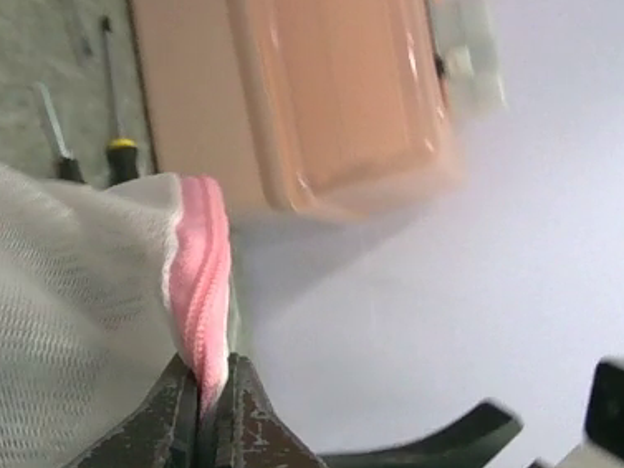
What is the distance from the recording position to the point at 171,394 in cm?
11.0

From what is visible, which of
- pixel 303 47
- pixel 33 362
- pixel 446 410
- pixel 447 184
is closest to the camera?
pixel 33 362

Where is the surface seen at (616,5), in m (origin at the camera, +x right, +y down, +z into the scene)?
(0.268, -0.201, 0.671)

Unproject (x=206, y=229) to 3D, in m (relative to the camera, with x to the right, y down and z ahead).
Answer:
(-0.022, -0.001, 0.144)

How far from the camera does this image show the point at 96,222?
16.5 cm

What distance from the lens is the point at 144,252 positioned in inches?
6.07

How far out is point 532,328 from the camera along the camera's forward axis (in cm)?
66.4

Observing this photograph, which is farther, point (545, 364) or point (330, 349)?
point (330, 349)

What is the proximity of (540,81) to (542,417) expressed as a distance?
0.31 metres

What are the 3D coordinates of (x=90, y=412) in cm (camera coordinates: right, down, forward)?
(-5.0, 4.1, 15.6)

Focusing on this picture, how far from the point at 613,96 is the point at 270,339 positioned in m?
0.39

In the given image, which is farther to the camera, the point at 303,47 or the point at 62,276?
the point at 303,47

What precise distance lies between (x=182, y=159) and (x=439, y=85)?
7.54 inches

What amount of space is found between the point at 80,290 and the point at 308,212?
368 mm

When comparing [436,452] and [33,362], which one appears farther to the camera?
[436,452]

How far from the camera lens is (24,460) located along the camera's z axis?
6.04 inches

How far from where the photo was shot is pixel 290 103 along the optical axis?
0.51m

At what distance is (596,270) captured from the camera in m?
0.65

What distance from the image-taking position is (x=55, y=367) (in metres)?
0.16

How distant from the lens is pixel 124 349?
0.16 m

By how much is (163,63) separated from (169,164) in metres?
0.07

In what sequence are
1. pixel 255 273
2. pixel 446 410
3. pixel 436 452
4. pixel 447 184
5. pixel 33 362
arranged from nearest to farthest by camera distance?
pixel 33 362 < pixel 436 452 < pixel 447 184 < pixel 446 410 < pixel 255 273

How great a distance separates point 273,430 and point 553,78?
646 mm
